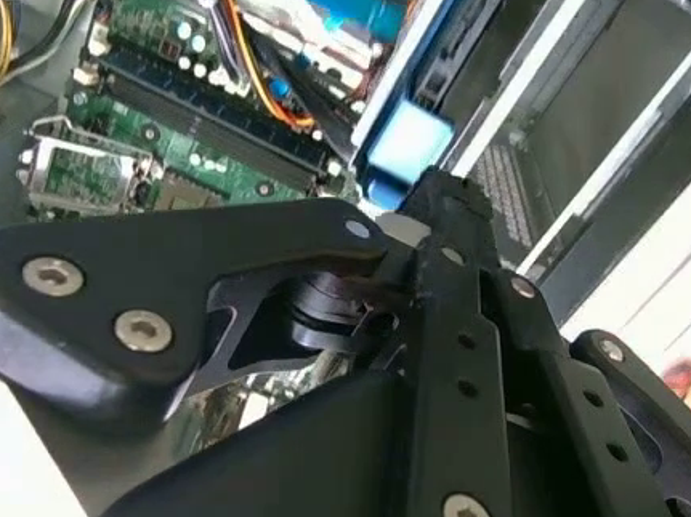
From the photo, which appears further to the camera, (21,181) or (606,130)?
(21,181)

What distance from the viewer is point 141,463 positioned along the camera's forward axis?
0.074m

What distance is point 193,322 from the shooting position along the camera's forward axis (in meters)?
0.081

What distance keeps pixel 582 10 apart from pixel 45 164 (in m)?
0.319

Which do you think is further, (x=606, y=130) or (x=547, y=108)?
(x=547, y=108)

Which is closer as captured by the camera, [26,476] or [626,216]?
[26,476]

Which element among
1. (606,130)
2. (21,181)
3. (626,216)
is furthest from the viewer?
(21,181)

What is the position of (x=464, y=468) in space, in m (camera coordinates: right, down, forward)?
(0.013, 0.024, 0.072)

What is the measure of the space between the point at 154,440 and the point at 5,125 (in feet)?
1.112

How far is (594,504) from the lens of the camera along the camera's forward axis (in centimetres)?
7.7

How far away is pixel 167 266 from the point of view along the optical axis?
0.288 ft

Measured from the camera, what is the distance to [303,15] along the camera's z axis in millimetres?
299

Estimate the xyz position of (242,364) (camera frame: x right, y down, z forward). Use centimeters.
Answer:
(-1.7, 1.8, 10.9)

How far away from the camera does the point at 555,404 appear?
3.69 inches

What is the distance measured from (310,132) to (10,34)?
0.536 feet

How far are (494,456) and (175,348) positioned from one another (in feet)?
0.131

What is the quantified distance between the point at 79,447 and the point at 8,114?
13.78 inches

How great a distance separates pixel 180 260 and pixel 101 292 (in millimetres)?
13

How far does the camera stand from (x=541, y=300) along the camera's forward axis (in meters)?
0.130

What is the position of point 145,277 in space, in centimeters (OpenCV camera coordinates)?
(-2.5, 0.2, 8.4)

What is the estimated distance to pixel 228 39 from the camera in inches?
11.93

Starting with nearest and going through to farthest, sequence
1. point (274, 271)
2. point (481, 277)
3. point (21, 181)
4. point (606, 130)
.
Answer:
point (274, 271) → point (481, 277) → point (606, 130) → point (21, 181)

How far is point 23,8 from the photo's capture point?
36.9 cm
